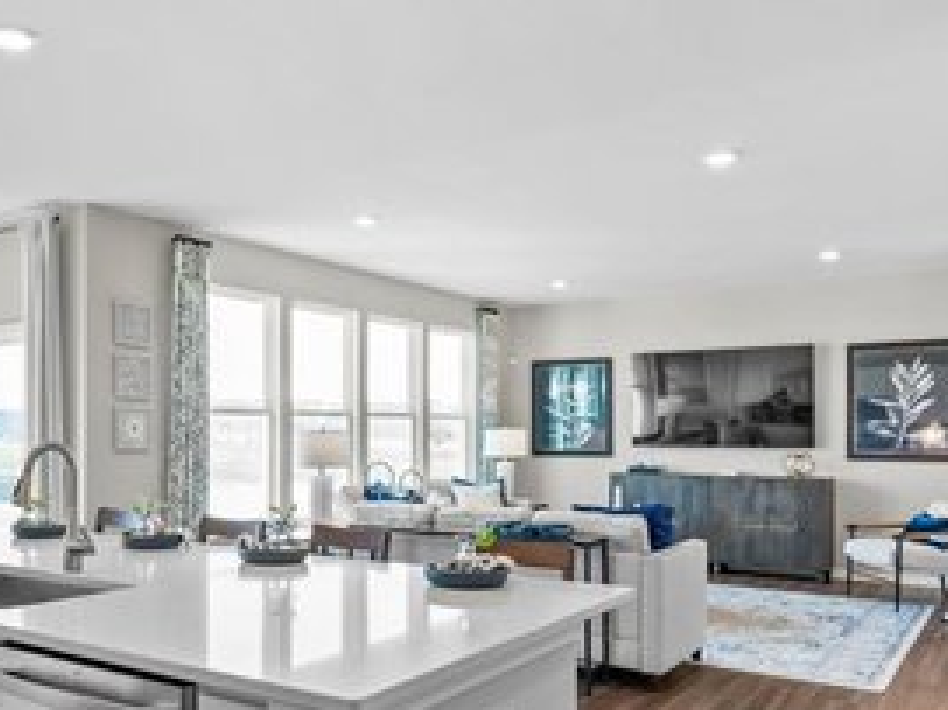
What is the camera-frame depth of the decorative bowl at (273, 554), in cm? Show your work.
Opposite edges: (238, 555), (308, 556)
Actual size parallel to the image plane ≈ 21.5 cm
Apparent size = sqrt((308 - 238)^2 + (556 - 555)^2) = 70 px
Focal length ≈ 920 px
Depth = focal length * actual size / apparent size = 920 * 21.5 / 70 = 282.6 cm
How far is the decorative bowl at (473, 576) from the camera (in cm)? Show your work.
Opposite edges: (426, 576), (510, 576)
Actual size parallel to the image plane ≈ 21.1 cm
Apparent size = 510 - 426 = 84 px
Depth = focal length * actual size / apparent size = 920 * 21.1 / 84 = 231.1 cm
